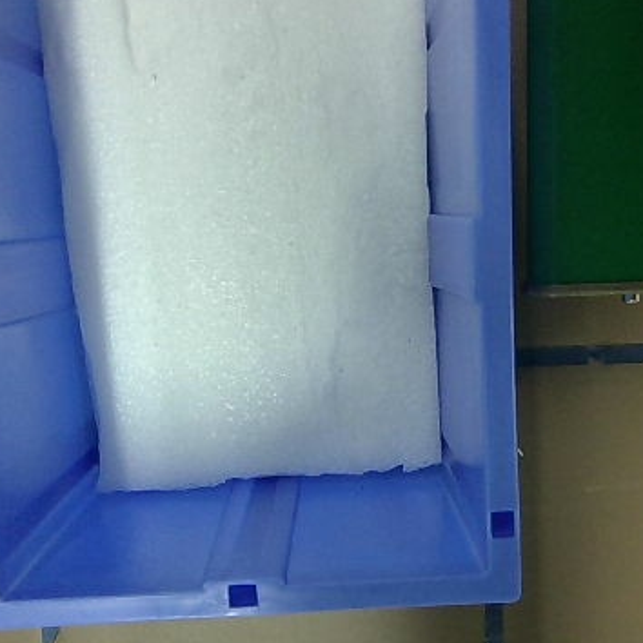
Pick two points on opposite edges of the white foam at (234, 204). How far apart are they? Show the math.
Physical span ≈ 16.7 cm
Edges: (66, 211), (427, 198)
Span in the image = √((427 - 66)² + (211 - 198)²) = 361 px
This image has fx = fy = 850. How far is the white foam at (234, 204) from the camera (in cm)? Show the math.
Distance from the camera = focal length · physical span / span in the image = 850 · 16.7 / 361 = 39.3 cm
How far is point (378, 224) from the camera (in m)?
0.393
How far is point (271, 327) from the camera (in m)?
0.403
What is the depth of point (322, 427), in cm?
41.2
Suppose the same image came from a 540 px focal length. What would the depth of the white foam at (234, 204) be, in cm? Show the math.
Distance from the camera = focal length · physical span / span in the image = 540 · 16.7 / 361 = 25.0 cm
